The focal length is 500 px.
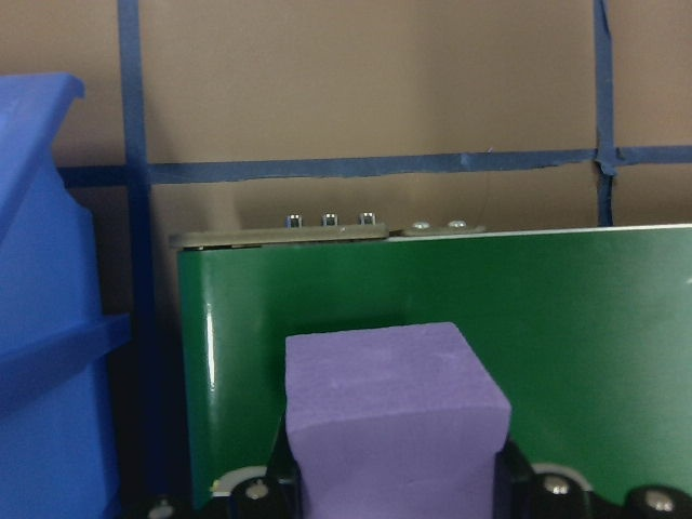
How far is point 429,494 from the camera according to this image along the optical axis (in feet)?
0.438

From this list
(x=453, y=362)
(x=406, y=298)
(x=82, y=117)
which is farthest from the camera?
(x=82, y=117)

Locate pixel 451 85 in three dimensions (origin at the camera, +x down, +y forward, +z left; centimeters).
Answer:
(-8.9, 25.6, -5.2)

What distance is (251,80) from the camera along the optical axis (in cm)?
24.8

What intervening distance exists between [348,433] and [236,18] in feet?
0.686

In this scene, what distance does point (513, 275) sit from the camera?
0.192 metres

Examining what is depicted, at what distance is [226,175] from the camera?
0.814 ft

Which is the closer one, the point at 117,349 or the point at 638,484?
the point at 638,484

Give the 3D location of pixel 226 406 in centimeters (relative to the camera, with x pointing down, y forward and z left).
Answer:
(5.4, 18.6, 4.6)

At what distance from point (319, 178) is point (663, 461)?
19.5cm

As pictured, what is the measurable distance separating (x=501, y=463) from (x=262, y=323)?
0.311ft

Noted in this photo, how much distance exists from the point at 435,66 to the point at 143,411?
227 millimetres

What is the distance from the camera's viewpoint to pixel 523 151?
0.261 m

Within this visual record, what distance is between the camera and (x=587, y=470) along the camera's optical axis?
200mm

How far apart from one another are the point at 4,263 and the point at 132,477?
13.7 centimetres

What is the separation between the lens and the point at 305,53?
24.9 centimetres

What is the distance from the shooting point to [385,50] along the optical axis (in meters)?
0.253

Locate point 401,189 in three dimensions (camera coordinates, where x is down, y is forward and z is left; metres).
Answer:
(-0.036, 0.256, -0.026)

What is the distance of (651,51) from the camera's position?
10.43 inches

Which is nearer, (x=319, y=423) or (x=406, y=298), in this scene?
(x=319, y=423)

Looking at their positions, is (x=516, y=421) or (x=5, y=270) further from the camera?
(x=516, y=421)

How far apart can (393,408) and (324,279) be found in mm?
68

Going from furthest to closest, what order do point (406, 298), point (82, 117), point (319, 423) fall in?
point (82, 117) > point (406, 298) > point (319, 423)
